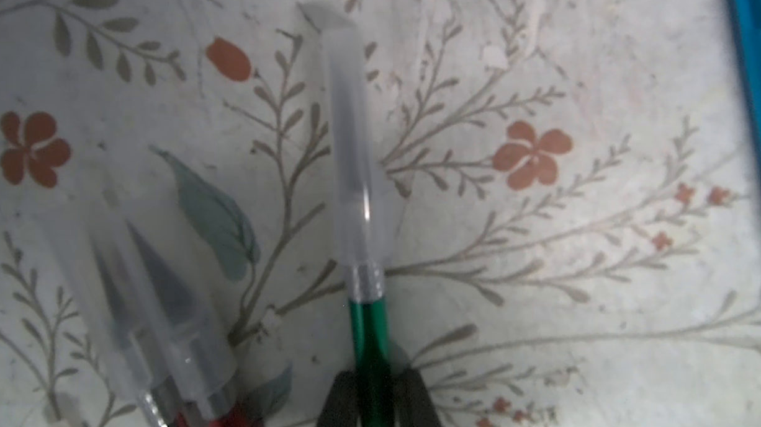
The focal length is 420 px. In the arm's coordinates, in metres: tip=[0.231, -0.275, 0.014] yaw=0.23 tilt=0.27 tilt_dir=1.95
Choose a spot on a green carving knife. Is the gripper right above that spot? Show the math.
Green carving knife: at (367, 331)
Where the gripper would land: (372, 391)
Offset right in the picture ~ 0.000 m
Offset up in the picture ~ 0.018 m
Picture right, in the arm's axes = (cos(yaw), sin(yaw)) = (cos(0.23), sin(0.23)) = (0.974, 0.228)
Picture up, in the arm's axes = (-sin(yaw), cos(yaw)) = (-0.228, 0.974)
Move = offset right * picture right + offset up * picture up = 0.000 * (0.974, 0.228) + 0.018 * (-0.228, 0.974) = (-0.004, 0.018) m
Target = tip + move = (0.231, -0.275) + (-0.004, 0.018) = (0.227, -0.257) m
Length of the move = sqrt((-0.004)**2 + 0.018**2) = 0.018 m
Lined up (within 0.02 m)? 0.018 < 0.02, so yes
